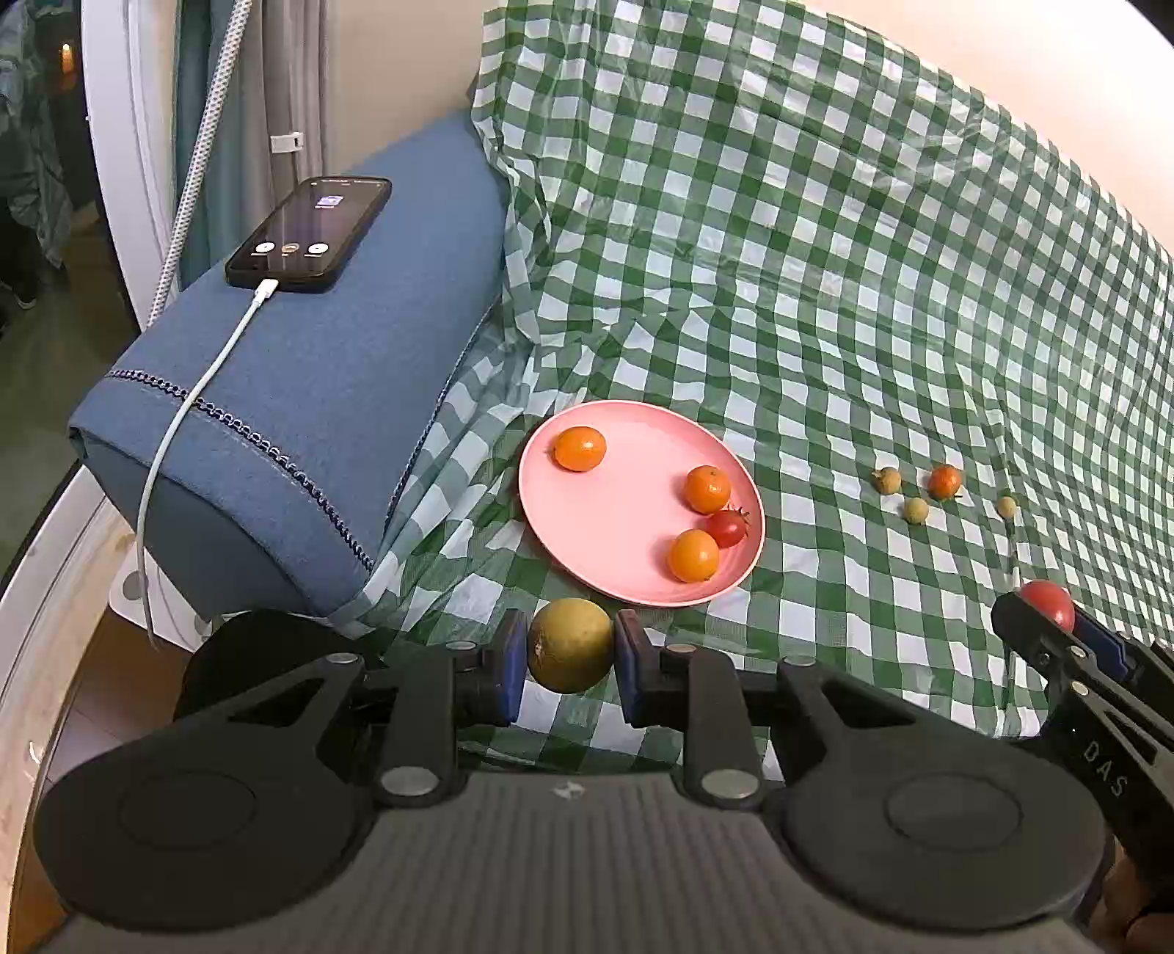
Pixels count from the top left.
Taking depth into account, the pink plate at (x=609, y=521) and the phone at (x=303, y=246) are 0.294 m apart.
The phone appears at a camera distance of 0.293 m.
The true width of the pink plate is 0.197 m.
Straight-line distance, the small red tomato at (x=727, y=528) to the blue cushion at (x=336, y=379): 0.295 m.
